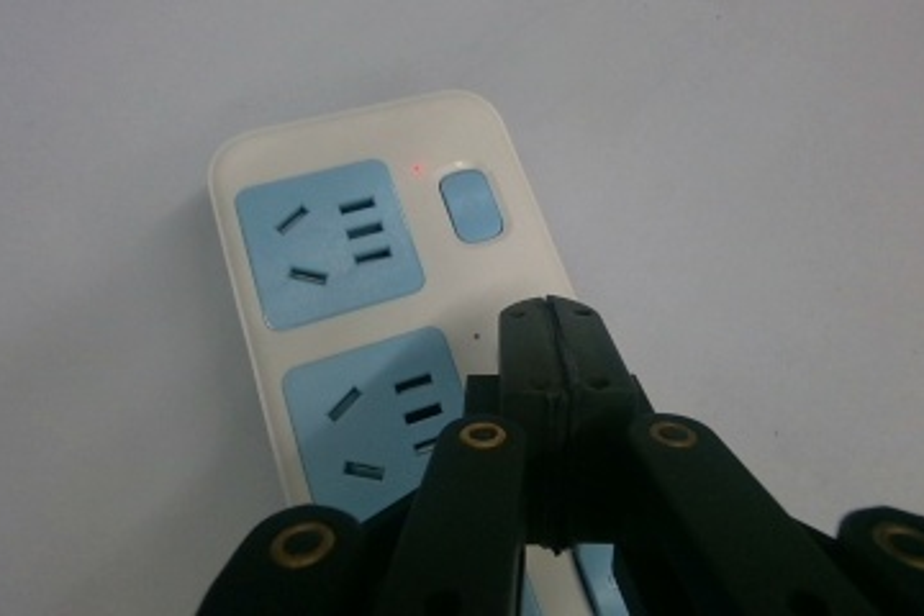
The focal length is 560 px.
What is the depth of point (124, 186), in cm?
14.8
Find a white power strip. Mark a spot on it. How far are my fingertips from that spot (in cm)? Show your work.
Where the fingertips would meet: pixel (540, 345), depth ~ 11.4 cm
White power strip: pixel (386, 237), depth ~ 12.3 cm
Ahead = object depth - fingertip depth = 12.3 - 11.4 = 0.9 cm
Right of the fingertips ~ -3.3 cm
Down from the fingertips ~ -2.3 cm
Straight-line distance = sqrt(ahead**2 + right**2 + down**2) = sqrt(0.9**2 + (-3.3)**2 + (-2.3)**2) = 4.1 cm
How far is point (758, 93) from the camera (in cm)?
18.9
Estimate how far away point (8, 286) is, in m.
0.137
